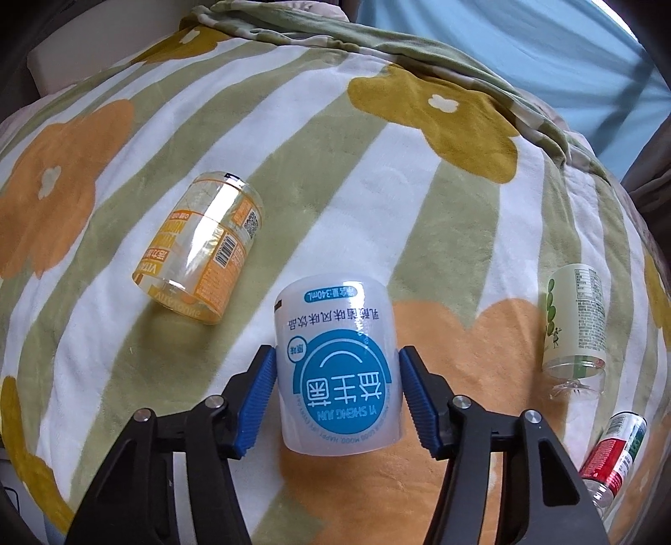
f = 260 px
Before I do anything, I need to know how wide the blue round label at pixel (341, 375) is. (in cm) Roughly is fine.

4 centimetres

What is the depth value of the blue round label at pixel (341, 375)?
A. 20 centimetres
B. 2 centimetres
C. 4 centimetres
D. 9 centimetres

D.

